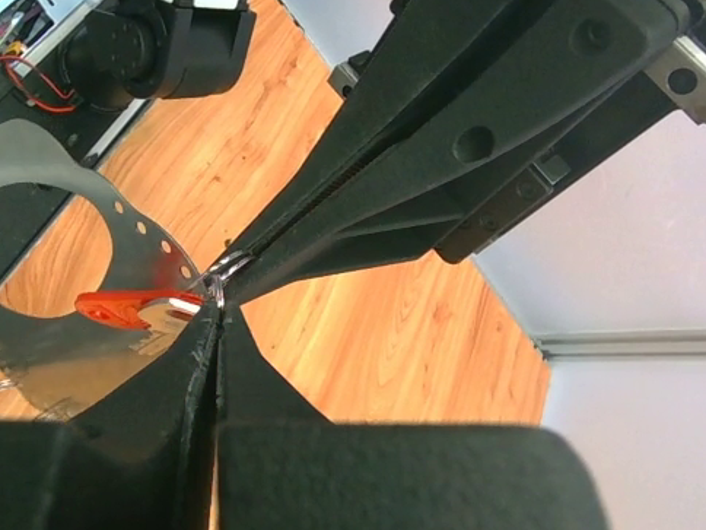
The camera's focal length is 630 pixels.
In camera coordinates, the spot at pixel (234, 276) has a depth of 168 mm.
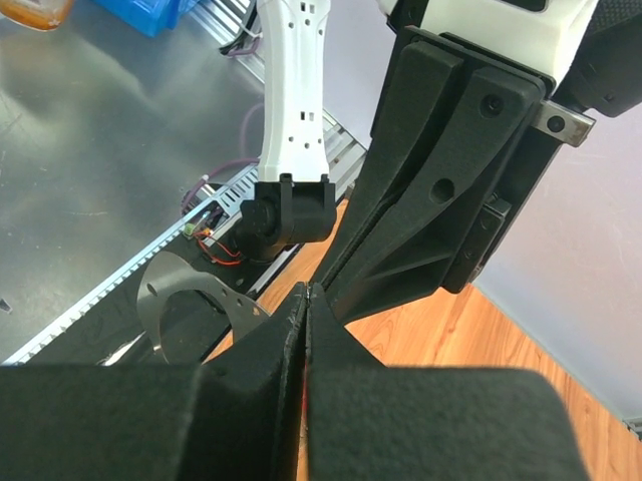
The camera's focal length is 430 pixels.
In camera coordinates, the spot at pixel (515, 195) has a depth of 181 mm.
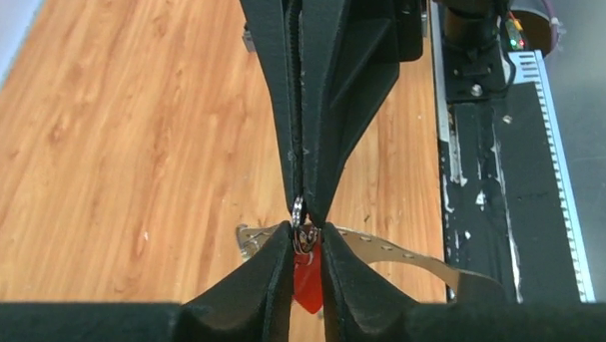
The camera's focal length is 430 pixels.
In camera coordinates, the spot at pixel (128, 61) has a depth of 692 mm.
